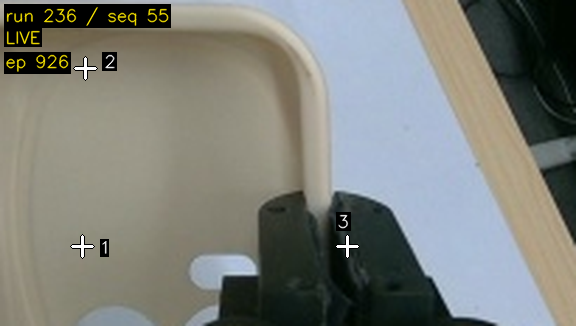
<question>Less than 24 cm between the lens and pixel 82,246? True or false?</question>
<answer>true</answer>
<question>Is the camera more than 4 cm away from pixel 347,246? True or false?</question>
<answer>true</answer>
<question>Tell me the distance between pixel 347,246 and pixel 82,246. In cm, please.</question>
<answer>5.3 cm</answer>
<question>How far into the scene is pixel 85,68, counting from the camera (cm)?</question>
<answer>9.8 cm</answer>
